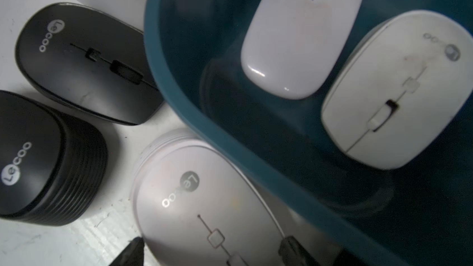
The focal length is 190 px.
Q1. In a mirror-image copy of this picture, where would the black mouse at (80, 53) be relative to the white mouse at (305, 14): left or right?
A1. right

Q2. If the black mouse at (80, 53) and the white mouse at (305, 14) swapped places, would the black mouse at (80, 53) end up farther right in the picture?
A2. yes

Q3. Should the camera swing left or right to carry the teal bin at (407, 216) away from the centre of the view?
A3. left

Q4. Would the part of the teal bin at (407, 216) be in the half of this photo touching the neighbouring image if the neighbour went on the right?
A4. yes

